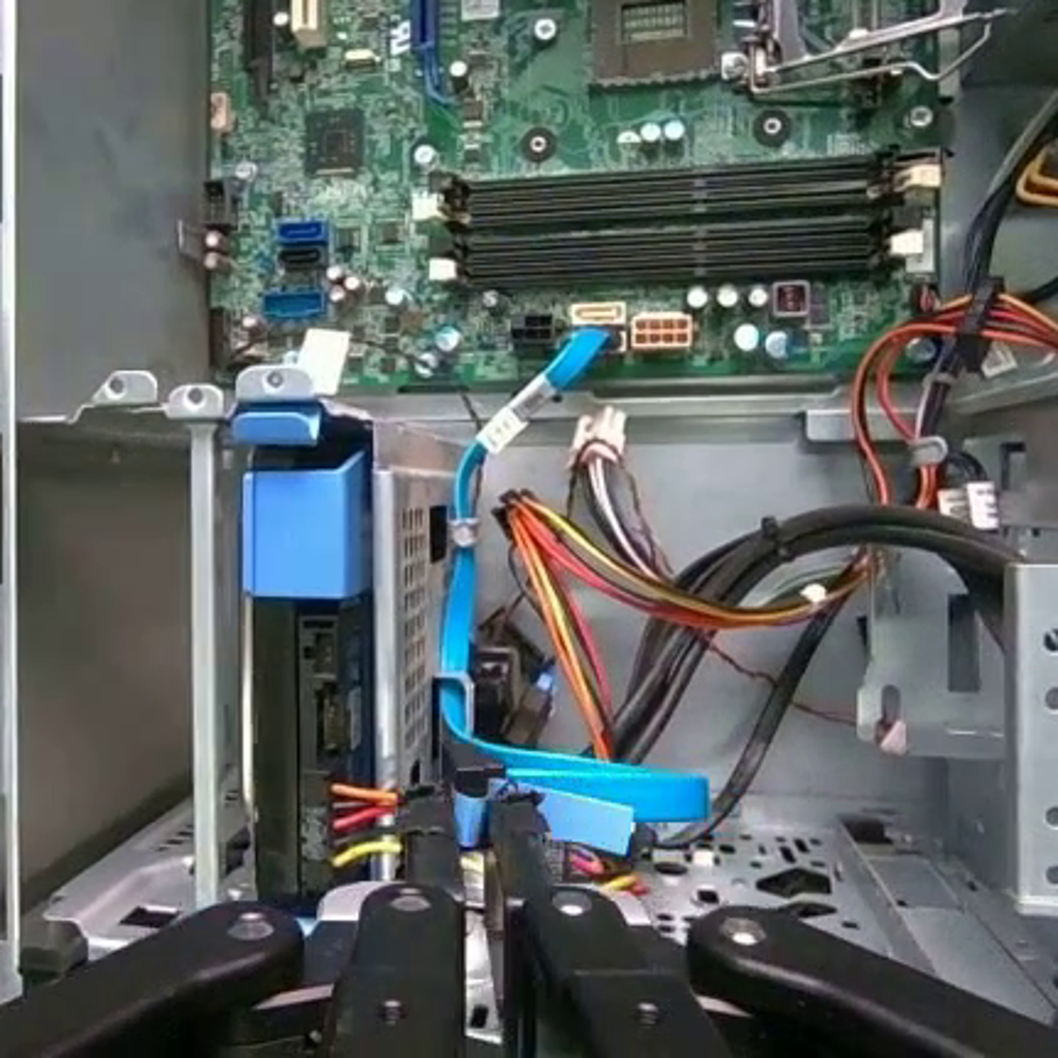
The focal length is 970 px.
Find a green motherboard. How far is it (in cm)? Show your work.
Position in the image: (524, 168)
Endpoints: (212, 135), (938, 135)
Span in the image = 938 − 212 = 726 px
Real span ≈ 24.4 cm
Distance = focal length × real span / span in the image = 970 × 24.4 / 726 = 32.6 cm
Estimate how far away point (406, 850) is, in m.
0.148
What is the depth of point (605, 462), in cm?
32.0
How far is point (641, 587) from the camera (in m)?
0.262
